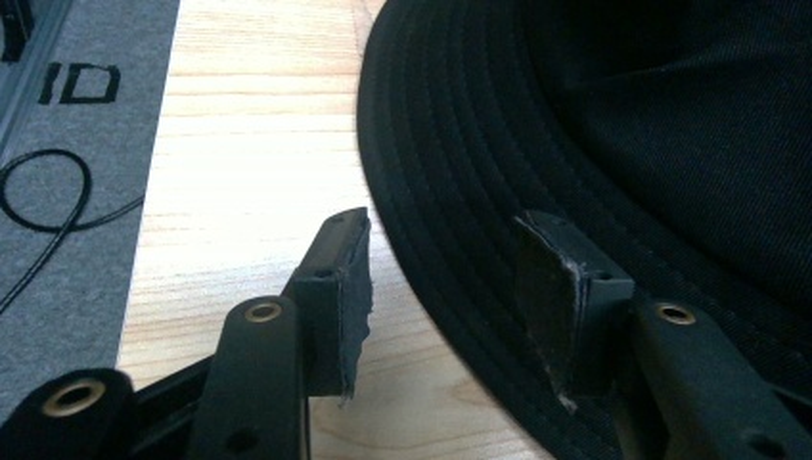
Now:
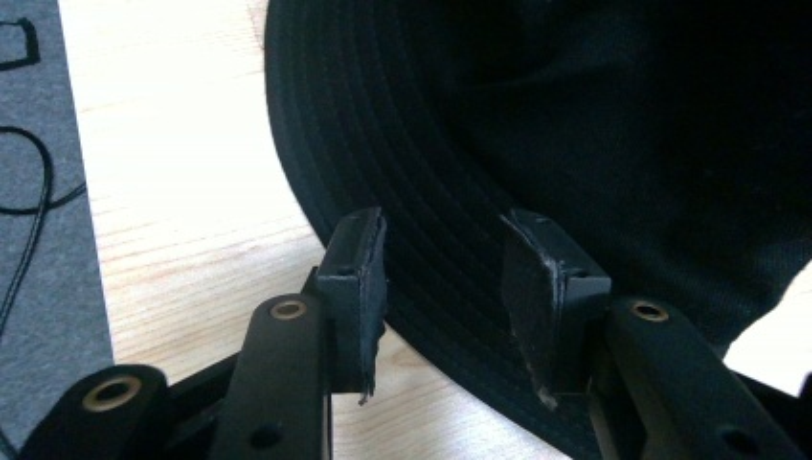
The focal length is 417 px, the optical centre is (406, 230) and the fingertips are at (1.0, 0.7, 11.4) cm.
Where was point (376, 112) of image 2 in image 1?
[477, 113]
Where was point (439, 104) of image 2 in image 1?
[553, 105]
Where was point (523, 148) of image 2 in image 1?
[655, 148]
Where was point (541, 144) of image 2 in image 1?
[677, 145]
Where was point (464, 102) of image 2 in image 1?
[586, 100]
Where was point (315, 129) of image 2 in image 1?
[405, 128]
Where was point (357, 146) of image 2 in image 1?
[450, 145]
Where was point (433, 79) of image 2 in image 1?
[549, 82]
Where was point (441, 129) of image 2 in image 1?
[552, 131]
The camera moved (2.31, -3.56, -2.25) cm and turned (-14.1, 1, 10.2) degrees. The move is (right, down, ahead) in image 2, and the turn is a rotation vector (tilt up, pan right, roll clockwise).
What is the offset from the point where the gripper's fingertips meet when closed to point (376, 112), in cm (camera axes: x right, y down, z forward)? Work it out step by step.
In image 1: (477, 113)
Lens distortion: small
Corrected for the turn = (477, 113) rotated by (14.1, -1, -10.2) degrees = (443, -19)
Parallax in y = -19 − 112 = -131 px
Pixels from centre = -19 − 230 = -249 px
Depth = (focal length × move down − pixels from centre × move ahead) ÷ parallax = (417 × (-3.56) − (-249) × (-2.25)) ÷ (-131) = (-1484.52 − 560.25) ÷ (-131) = -2044.77 ÷ (-131) = 15.6 cm
Right of the camera = (x − centre x) × depth ÷ focal length = (376 − 406) × 15.6 ÷ 417 = -1.1 cm
Down from the camera = (y − centre y) × depth ÷ focal length = (112 − 230) × 15.6 ÷ 417 = -4.4 cm
Offset = (right, down, depth) − fingertips = (-1.1, -4.4, 15.6) − (1.0, 0.7, 11.4) = (-2.1, -5.1, 4.2) cm
Is that point where the fingertips would close? no
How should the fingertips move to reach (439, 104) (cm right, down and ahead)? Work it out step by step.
In image 1: (553, 105)
Lens distortion: small
Corrected for the turn = (553, 105) rotated by (14.1, -1, -10.2) degrees = (525, -45)
Parallax in y = -45 − 104 = -149 px
Pixels from centre = -45 − 230 = -275 px
Depth = (focal length × move down − pixels from centre × move ahead) ÷ parallax = (417 × (-3.56) − (-275) × (-2.25)) ÷ (-149) = (-1484.52 − 618.75) ÷ (-149) = -2103.27 ÷ (-149) = 14.1 cm
Right of the camera = (x − centre x) × depth ÷ focal length = (439 − 406) × 14.1 ÷ 417 = 1.1 cm
Down from the camera = (y − centre y) × depth ÷ focal length = (104 − 230) × 14.1 ÷ 417 = -4.3 cm
Offset = (right, down, depth) − fingertips = (1.1, -4.3, 14.1) − (1.0, 0.7, 11.4) = (0.1, -5.0, 2.7) cm
Is that point where the fingertips would close? no
